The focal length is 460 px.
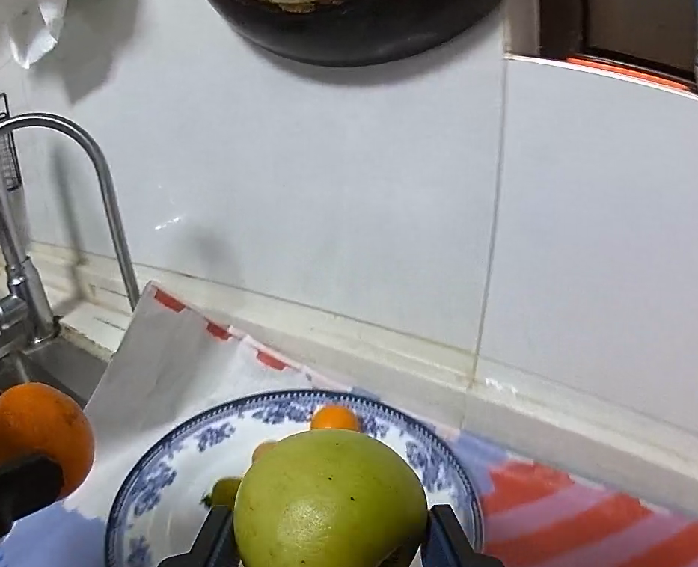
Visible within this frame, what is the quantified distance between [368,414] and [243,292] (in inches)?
6.05

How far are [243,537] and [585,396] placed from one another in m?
0.24

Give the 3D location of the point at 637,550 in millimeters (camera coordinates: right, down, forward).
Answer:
(178, 147, 202)

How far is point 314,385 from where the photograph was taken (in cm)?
33.8

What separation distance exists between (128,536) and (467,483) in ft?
0.67

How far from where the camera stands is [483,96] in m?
0.23

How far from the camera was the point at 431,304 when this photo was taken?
11.55 inches

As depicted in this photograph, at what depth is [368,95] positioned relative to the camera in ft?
0.85

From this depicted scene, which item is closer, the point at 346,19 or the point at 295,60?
the point at 346,19

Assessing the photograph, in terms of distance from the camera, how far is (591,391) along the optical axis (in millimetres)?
249

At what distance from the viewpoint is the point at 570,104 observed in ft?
0.66

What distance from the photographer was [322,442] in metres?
0.10

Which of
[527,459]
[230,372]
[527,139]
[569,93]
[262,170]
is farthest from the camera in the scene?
[230,372]

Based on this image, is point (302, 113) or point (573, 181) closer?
point (573, 181)

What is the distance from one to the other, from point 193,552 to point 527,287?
8.90 inches

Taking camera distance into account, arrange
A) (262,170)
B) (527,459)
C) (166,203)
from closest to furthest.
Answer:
(527,459)
(262,170)
(166,203)

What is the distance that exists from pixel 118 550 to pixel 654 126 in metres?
0.36

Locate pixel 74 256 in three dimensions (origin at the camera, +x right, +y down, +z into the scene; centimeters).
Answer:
(-36.3, -5.4, 54.3)

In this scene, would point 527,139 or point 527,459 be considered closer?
point 527,139

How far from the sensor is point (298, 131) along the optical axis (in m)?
0.29

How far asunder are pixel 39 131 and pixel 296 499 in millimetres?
611

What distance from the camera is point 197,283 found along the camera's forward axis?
41.4 cm

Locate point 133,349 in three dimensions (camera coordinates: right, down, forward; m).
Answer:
(-0.153, 0.042, 0.301)
